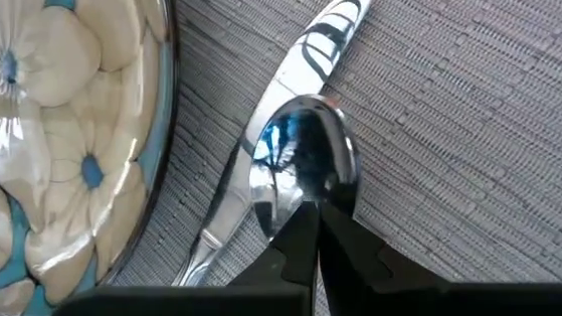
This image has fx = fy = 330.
Question: How far is the point at column 511, row 16 from where the picture was taken? In cm, please. Answer in a sentence.
Answer: From where the picture was taken, the point at column 511, row 16 is about 10 cm away.

Question: How far is the silver knife at column 293, row 75 from where the picture was taken? In cm, please. Answer in a sentence.
Answer: From where the picture was taken, the silver knife at column 293, row 75 is about 12 cm away.

Question: How far is the point at column 423, row 77 from where the picture was taken? In cm, please. Answer in a sentence.
Answer: From where the picture was taken, the point at column 423, row 77 is about 11 cm away.

Question: How far is the point at column 483, row 17 from where the picture was taken? In cm, please. Answer in a sentence.
Answer: From where the picture was taken, the point at column 483, row 17 is about 10 cm away.

Question: How far is the point at column 150, row 46 from where the picture was taken? In cm, please. Answer in a sentence.
Answer: From where the picture was taken, the point at column 150, row 46 is about 13 cm away.

Question: How far is the point at column 183, row 58 from where the picture was taken? In cm, please. Answer in a sentence.
Answer: From where the picture was taken, the point at column 183, row 58 is about 14 cm away.

Question: Now find how far the silver knife at column 293, row 75 is from the point at column 183, row 58. In cm, please. Answer in a sentence.
Answer: The straight-line distance between the point at column 183, row 58 and the silver knife at column 293, row 75 is 6 cm.

